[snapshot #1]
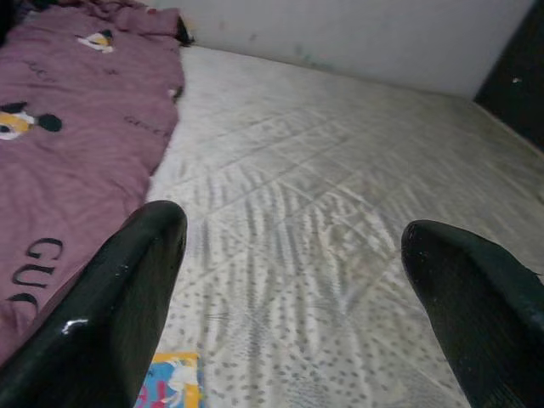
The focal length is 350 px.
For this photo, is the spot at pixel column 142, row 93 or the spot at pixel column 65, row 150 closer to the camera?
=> The spot at pixel column 65, row 150
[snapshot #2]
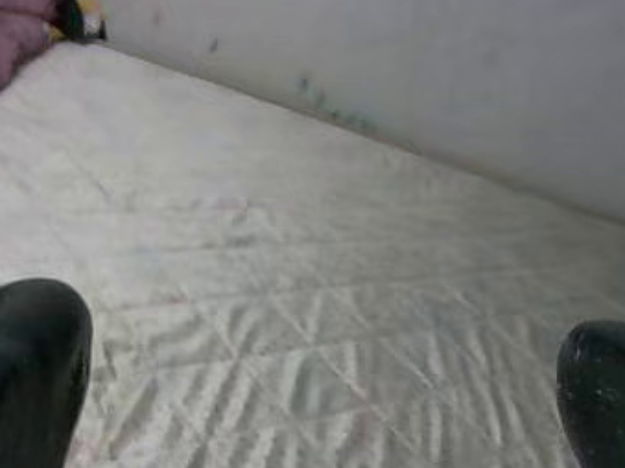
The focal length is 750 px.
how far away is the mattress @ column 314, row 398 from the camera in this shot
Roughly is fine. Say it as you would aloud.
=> Seventy-two centimetres
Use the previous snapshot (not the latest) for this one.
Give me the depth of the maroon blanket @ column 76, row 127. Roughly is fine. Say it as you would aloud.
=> Sixty-six centimetres
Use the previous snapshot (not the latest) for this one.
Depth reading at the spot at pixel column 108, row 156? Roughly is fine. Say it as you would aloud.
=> Sixty-one centimetres
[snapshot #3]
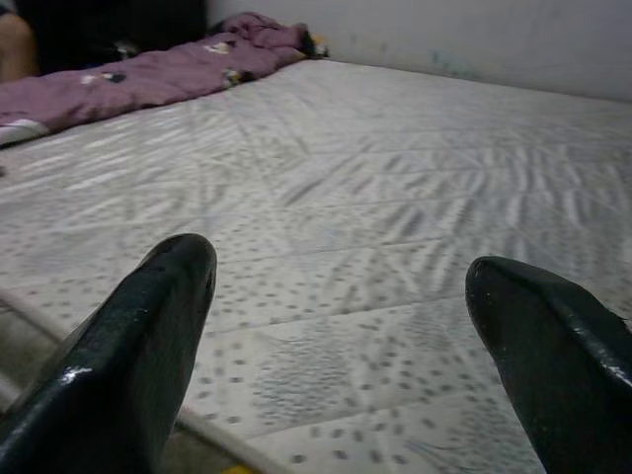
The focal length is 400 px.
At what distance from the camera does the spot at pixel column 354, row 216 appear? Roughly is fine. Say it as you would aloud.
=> Fifty-three centimetres
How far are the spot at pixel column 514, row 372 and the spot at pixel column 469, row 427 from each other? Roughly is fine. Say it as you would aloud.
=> Twenty-four centimetres
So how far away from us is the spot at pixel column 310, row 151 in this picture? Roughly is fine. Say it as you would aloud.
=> Seventy-two centimetres
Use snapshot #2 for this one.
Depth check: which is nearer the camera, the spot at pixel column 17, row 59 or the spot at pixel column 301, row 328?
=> The spot at pixel column 301, row 328
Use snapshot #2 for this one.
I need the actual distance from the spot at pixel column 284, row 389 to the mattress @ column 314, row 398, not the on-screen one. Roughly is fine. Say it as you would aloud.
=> Three centimetres
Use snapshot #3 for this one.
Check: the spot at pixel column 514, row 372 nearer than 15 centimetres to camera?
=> Yes
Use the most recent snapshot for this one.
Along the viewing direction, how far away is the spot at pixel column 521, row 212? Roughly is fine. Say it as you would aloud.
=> Fifty-six centimetres
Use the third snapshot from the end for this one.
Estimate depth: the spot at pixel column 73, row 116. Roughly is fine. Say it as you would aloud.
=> Sixty-nine centimetres
